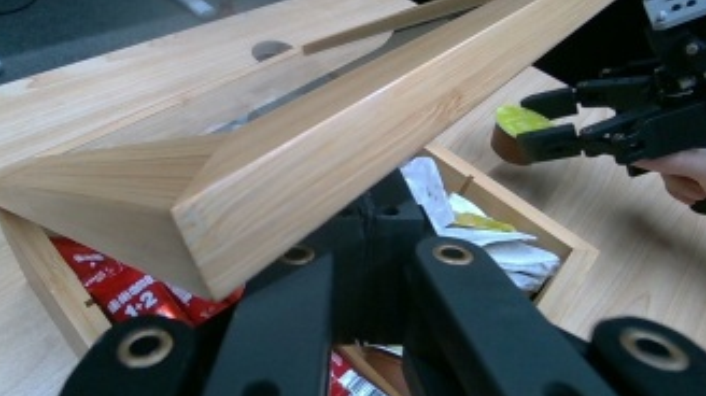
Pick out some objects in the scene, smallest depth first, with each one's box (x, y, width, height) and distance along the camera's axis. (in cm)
- red snack packet: [52, 237, 142, 88]; 20.1 cm
- red snack packet: [166, 284, 75, 41]; 20.4 cm

